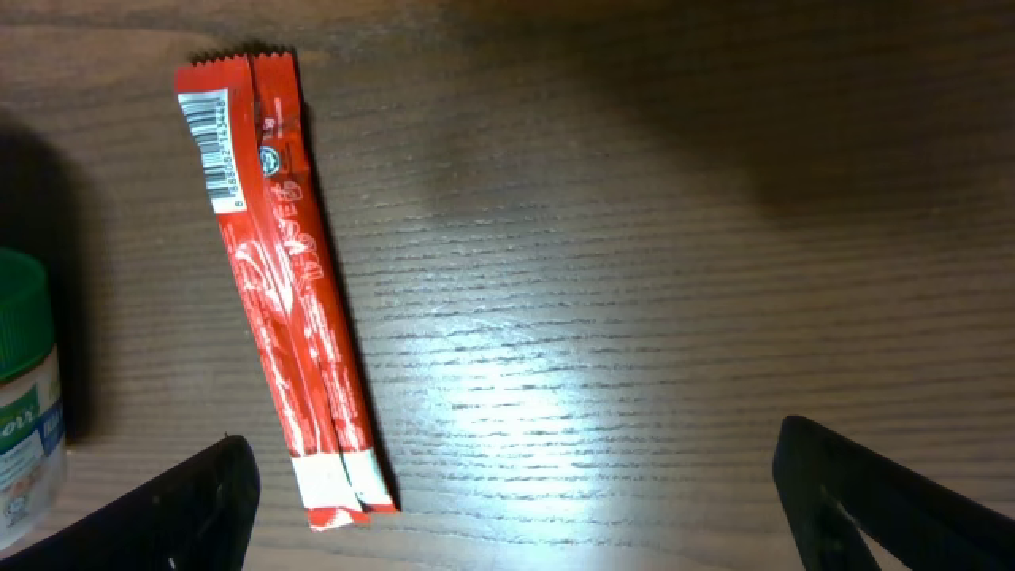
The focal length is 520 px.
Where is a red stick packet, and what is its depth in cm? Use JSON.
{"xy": [238, 92], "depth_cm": 13.6}
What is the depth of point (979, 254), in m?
0.14
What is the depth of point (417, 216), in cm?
15.0
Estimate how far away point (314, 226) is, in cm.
14.7
